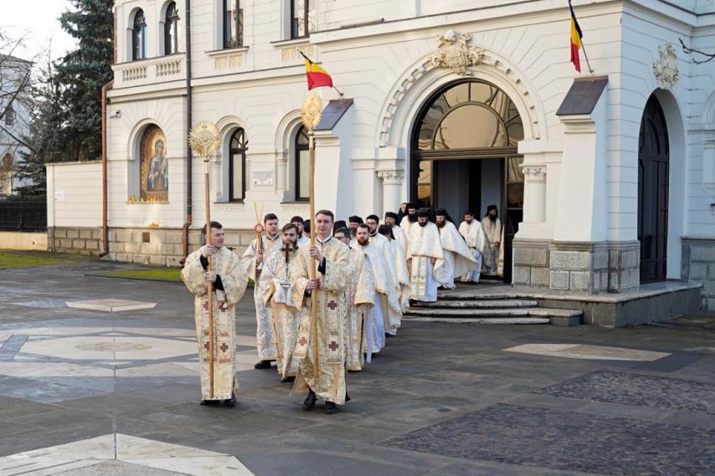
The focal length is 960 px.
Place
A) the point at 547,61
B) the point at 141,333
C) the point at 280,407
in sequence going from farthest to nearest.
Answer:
1. the point at 547,61
2. the point at 141,333
3. the point at 280,407

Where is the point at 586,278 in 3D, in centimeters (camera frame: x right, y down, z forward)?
(394, 71, 1649)

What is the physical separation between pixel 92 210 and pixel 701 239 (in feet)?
61.8

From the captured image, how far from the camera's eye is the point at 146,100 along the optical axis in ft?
91.5

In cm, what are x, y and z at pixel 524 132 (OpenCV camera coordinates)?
(314, -198, 1800)

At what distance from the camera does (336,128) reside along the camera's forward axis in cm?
1969

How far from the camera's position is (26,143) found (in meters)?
45.0

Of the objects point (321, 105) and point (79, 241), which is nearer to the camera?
point (321, 105)

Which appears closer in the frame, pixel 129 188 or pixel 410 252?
pixel 410 252

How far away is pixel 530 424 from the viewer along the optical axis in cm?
870

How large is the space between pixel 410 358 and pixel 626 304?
17.9 feet

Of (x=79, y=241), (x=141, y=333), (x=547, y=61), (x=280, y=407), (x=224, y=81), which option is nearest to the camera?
(x=280, y=407)

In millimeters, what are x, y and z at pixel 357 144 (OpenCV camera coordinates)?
(9, -1969, 20095)

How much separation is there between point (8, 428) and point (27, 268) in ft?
65.1

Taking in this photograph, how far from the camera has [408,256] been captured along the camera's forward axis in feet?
57.4

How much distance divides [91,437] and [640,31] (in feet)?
42.2

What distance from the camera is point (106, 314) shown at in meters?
16.8

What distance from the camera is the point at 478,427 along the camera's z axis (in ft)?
28.2

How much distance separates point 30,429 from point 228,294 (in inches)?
89.0

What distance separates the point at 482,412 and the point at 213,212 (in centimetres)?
1795

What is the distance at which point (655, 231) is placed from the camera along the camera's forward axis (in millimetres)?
18765

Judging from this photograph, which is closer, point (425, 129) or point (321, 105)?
point (321, 105)

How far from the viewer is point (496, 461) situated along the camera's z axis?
742 cm
